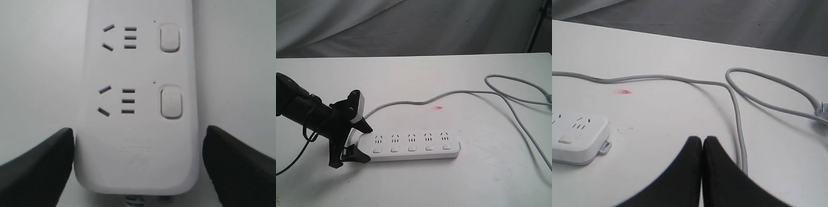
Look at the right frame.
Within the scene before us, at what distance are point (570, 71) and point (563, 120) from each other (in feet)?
0.643

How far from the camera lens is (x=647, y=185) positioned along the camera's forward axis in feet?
1.043

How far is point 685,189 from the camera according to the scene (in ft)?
0.238

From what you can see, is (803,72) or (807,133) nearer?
(807,133)

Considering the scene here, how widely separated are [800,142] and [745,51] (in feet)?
1.062

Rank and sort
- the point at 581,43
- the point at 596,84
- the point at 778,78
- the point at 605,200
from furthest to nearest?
the point at 581,43, the point at 778,78, the point at 596,84, the point at 605,200

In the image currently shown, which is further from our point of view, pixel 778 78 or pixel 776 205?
pixel 778 78

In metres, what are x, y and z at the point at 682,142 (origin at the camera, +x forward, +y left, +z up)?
(0.377, 0.012, -0.058)

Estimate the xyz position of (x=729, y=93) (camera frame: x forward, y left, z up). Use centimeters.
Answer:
(48.9, -7.6, 2.0)

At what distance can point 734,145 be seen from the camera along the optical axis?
37.9 cm

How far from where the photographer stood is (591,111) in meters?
0.421

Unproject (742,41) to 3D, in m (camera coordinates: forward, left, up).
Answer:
(1.239, -0.258, 0.305)

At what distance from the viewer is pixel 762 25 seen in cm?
118.6

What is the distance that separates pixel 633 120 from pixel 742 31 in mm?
946

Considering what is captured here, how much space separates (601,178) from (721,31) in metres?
1.031

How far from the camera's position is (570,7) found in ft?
3.988

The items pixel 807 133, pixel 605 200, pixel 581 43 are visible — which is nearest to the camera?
pixel 605 200

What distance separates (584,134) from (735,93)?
0.277 metres

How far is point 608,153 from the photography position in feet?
1.159

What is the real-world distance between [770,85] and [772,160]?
20.3cm

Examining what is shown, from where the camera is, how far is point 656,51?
615 mm

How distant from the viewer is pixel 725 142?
382 millimetres

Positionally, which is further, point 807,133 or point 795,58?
point 795,58
